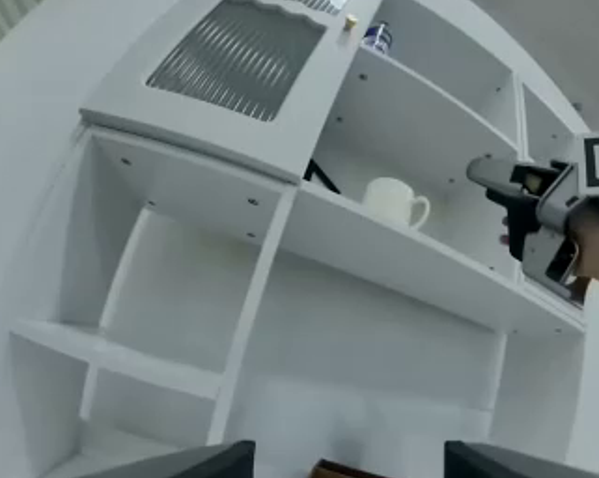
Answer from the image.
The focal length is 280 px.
How far does the camera sit from point (320, 299)?
A: 216.9 cm B: 140.7 cm C: 91.3 cm D: 59.3 cm
D
If you measured from the camera, would point (237, 215) or point (209, 258) be closer?
A: point (209, 258) B: point (237, 215)
B
Does point (150, 357) lie farther from the camera than point (487, 469)?
A: No B: Yes
B
